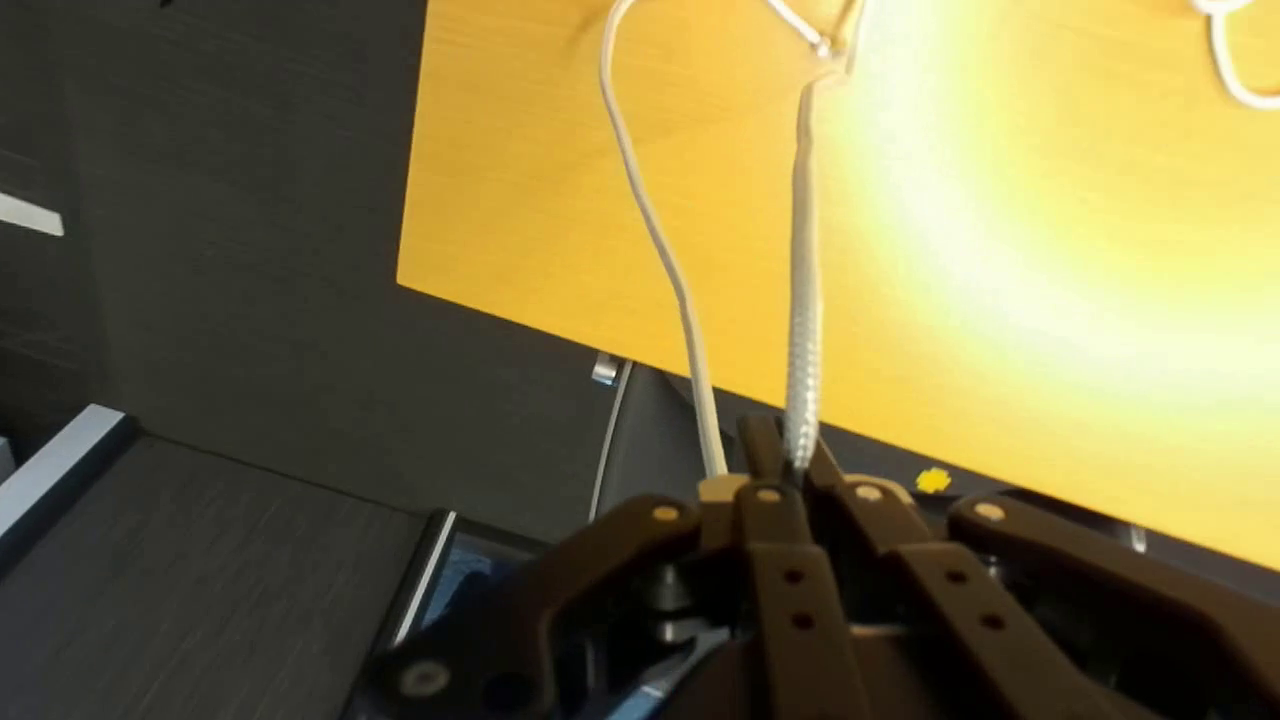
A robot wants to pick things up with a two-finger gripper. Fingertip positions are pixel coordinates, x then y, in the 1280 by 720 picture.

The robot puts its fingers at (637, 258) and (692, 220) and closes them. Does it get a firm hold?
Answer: Yes

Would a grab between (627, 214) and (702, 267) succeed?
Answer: Yes

